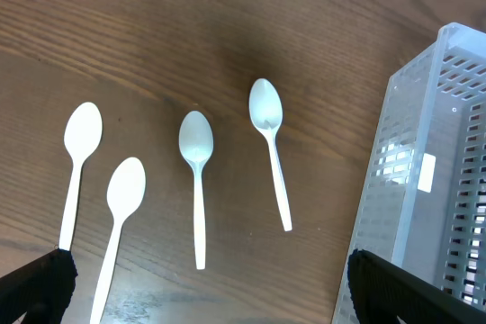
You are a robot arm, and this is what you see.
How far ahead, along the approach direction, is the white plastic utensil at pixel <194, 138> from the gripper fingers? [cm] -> I'd say 22.6 cm.
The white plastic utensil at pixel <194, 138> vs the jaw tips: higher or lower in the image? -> In the image, the white plastic utensil at pixel <194, 138> appears higher than the jaw tips.
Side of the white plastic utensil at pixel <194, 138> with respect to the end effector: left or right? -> That's left.
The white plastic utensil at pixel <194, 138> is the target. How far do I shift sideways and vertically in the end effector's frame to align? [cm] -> You'd move 1.4 cm left and 4.4 cm down.
